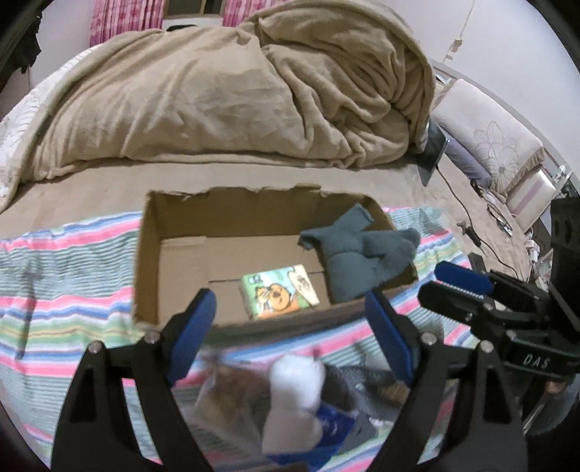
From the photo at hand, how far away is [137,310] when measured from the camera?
0.122 metres

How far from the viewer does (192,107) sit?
0.290 metres

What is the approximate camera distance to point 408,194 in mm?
492

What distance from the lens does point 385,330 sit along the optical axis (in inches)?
3.33

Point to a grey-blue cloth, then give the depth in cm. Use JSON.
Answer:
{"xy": [357, 254], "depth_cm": 22.5}

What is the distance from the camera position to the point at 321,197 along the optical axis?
9.47 inches

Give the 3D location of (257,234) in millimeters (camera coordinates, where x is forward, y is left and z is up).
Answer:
(257, 35, 1)

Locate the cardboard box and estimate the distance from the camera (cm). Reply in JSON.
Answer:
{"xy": [152, 254], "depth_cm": 18.0}

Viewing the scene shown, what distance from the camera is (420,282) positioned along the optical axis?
270mm

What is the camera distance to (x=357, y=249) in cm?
22.7

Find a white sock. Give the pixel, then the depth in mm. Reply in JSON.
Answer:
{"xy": [295, 395], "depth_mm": 127}

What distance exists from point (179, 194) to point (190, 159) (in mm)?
195

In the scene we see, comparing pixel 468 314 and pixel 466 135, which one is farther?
pixel 466 135

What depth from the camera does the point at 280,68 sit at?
33.4 cm

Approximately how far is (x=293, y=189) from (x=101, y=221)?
235mm

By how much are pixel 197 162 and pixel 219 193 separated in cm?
19.7

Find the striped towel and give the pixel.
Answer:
[54, 290]

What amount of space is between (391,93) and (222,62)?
36.8 centimetres

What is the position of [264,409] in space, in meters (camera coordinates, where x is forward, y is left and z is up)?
(0.129, 0.018, -0.131)

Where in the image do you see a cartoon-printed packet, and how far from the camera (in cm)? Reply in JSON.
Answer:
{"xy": [279, 292], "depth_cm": 19.4}

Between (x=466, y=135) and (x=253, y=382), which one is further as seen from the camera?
(x=466, y=135)

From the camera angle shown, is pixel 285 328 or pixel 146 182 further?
pixel 146 182
